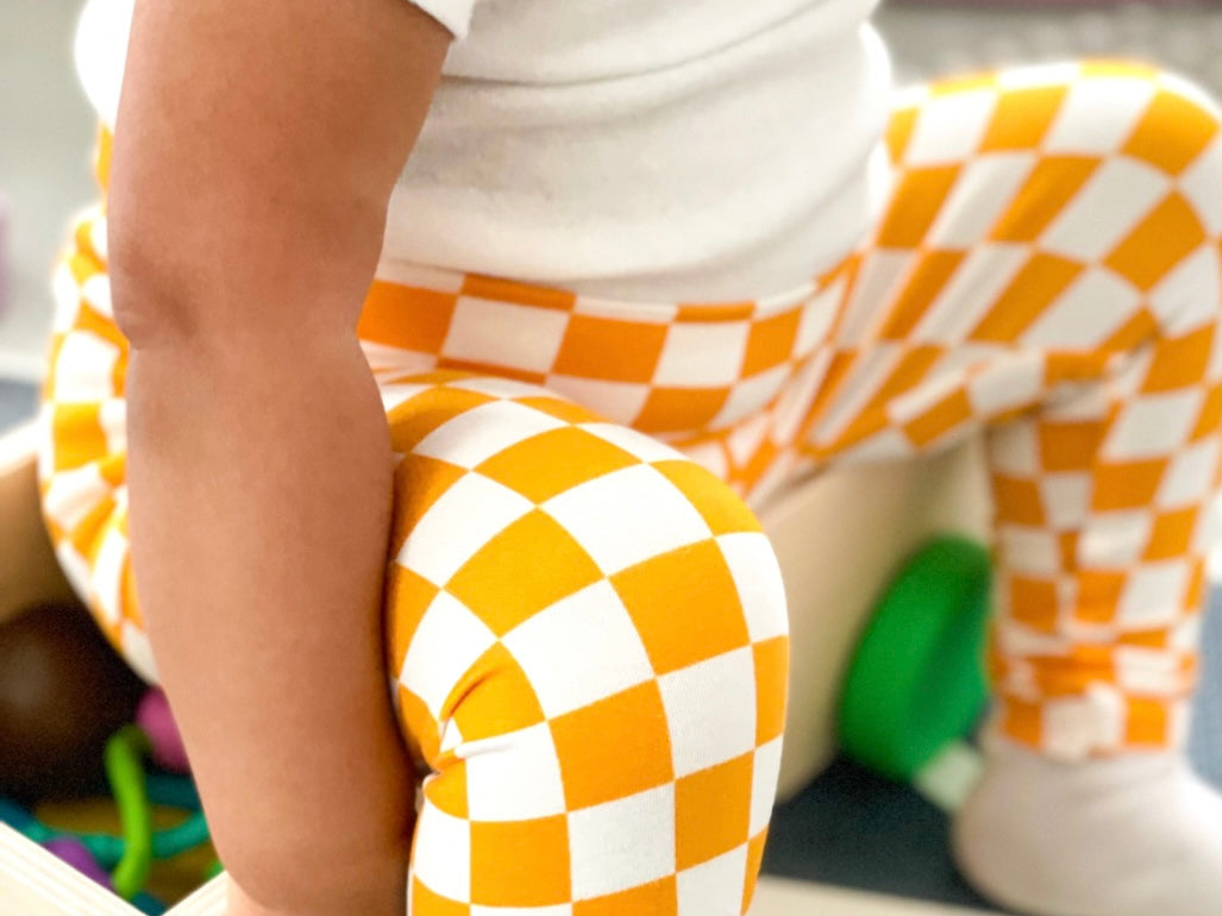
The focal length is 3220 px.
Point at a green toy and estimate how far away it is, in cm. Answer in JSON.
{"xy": [921, 660], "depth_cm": 81.5}
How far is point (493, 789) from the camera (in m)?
0.570
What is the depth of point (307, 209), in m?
0.536
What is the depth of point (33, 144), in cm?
105.2
